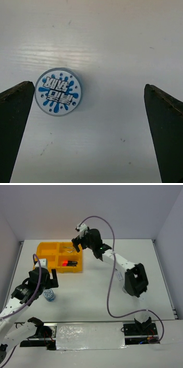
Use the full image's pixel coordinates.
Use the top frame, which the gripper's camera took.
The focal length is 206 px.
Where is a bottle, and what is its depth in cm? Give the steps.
Location: (58, 92)
Edges: (58, 68), (58, 116)
Size in pixels = 116 - 68 = 48 px
Actual size ≈ 6.1 cm
Distance = focal length × actual size / size in pixels = 206 × 6.1 / 48 = 26.2 cm
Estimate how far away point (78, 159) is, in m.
0.33
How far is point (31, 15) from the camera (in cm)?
33.4
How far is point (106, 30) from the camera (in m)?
0.34
